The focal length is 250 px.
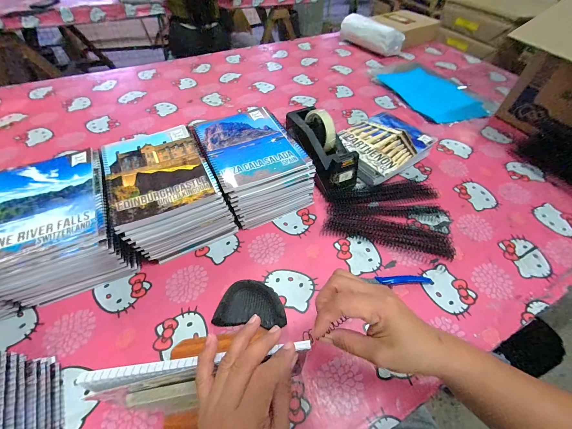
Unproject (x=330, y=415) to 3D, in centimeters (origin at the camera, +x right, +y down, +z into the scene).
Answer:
(5.6, 25.5, 32.2)

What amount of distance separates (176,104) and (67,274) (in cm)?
58.2

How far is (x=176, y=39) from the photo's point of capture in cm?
149.2

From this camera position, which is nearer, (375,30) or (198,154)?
(198,154)

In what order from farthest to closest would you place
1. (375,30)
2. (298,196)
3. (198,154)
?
1. (375,30)
2. (298,196)
3. (198,154)

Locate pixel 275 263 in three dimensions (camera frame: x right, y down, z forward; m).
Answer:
(-0.019, 0.086, 0.447)

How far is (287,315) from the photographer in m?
0.389

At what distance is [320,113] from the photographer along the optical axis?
0.513 m

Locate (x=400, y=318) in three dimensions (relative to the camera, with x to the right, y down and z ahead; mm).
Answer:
(95, 86, 211)

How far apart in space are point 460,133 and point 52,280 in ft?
3.048

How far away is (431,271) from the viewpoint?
17.33 inches

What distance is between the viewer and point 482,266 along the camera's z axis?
44.9 centimetres

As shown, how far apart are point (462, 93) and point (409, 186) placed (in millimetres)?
501

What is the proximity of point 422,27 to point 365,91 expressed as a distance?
1.527ft

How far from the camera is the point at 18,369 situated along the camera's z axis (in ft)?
0.950

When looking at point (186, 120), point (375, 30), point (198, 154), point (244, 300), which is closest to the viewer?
point (244, 300)

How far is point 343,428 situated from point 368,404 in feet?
0.139

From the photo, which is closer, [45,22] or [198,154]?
[198,154]

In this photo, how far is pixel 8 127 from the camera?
2.210 ft

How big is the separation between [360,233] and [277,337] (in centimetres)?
30.7

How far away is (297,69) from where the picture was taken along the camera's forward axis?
0.914 meters

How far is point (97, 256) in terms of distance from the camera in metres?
0.353

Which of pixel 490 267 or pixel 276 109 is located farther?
pixel 276 109
